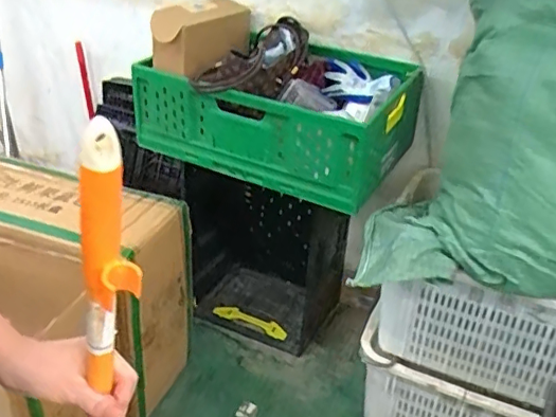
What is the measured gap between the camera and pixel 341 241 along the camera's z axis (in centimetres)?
181.6

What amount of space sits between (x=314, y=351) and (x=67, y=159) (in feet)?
4.436

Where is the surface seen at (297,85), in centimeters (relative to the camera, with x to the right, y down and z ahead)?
(4.6, -29.9, 143.2)

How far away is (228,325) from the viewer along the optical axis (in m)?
1.869

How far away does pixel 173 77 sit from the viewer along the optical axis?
145.8 cm

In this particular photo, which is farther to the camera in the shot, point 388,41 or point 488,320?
point 388,41

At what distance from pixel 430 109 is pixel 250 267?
823 millimetres

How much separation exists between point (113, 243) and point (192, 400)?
136.3cm

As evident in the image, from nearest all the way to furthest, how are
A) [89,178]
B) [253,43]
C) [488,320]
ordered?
[89,178] → [488,320] → [253,43]

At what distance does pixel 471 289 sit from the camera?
110.9cm

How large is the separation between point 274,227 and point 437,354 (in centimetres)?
87.4

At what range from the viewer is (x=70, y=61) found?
2308 millimetres

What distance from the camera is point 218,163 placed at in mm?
1471

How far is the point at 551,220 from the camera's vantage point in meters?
1.063

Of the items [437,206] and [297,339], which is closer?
[437,206]

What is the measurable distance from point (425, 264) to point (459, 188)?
0.157 meters

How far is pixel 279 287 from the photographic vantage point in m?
2.031

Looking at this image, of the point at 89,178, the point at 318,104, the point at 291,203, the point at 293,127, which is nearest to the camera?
the point at 89,178

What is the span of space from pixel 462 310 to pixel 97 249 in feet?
2.986

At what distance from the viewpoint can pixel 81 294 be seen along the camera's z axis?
1257 mm

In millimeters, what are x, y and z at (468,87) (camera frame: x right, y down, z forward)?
(386, -246, 1198)

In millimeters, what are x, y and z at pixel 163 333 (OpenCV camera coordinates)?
(-287, 315, 1484)
